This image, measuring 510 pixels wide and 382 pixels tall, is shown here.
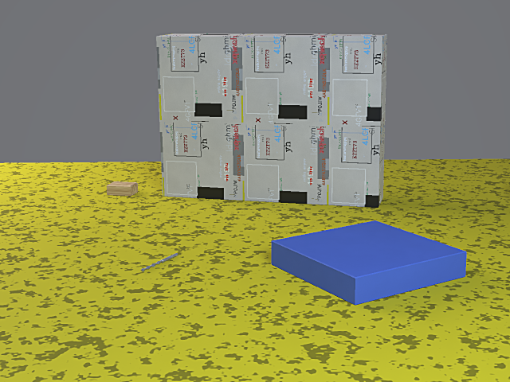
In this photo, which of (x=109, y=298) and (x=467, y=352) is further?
(x=109, y=298)

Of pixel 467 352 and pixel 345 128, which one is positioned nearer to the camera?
pixel 467 352

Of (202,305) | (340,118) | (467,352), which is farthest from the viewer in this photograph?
(340,118)

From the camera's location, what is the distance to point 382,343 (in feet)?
2.02

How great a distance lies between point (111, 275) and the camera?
769mm

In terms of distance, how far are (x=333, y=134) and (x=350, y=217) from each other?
0.10m

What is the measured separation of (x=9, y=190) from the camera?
1109 millimetres

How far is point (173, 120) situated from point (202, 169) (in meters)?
0.07

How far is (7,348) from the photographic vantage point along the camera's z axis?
61.4cm

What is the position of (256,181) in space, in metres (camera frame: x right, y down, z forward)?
(0.001, -0.012, 1.028)

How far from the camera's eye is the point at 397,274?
2.319ft

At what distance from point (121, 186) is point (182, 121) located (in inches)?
4.71

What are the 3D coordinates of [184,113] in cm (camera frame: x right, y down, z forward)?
(-8.7, -9.6, 103.2)

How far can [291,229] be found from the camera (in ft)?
2.99

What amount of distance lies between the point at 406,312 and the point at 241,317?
0.13 m

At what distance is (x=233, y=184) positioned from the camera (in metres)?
1.04

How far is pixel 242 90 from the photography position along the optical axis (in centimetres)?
100.6

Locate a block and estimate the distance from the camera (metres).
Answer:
(122, 189), 1.068 metres
